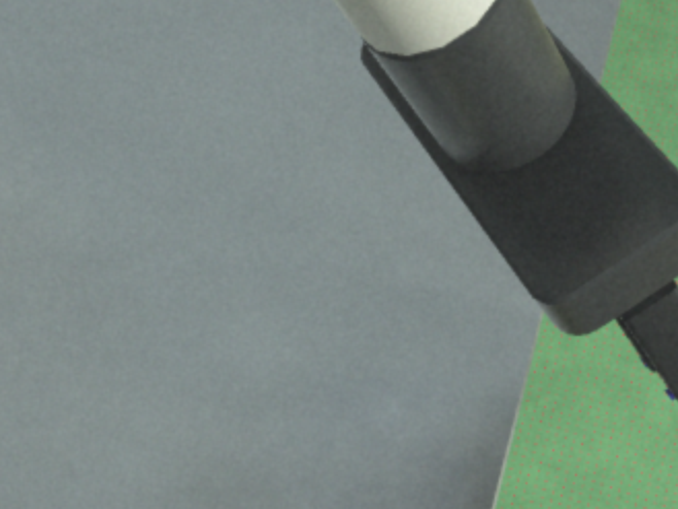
Which lies at a shorter distance from the camera: the point at (130, 7) or the point at (588, 114)?
[A] the point at (130, 7)
[B] the point at (588, 114)
B
Which lies at a shorter distance from the camera: the point at (569, 7) or the point at (336, 501)?
[A] the point at (336, 501)
[B] the point at (569, 7)
A
Which lies at a shorter distance from the camera: the point at (38, 474) or the point at (553, 268)?
[A] the point at (38, 474)
[B] the point at (553, 268)
B
What's the depth of the point at (501, 34) in this frame?
[A] 96.1 centimeters
[B] 56.5 centimeters
[C] 163.5 centimeters
[D] 33.2 centimeters
D
Let me check the distance from the point at (130, 7) to the point at (553, 268).
[A] 25.2 centimeters
[B] 45.5 centimeters
B
Give an estimate of the distance between the point at (38, 474) and the point at (501, 34).
[A] 34.8 centimeters
[B] 13.5 centimeters
[C] 21.7 centimeters
A
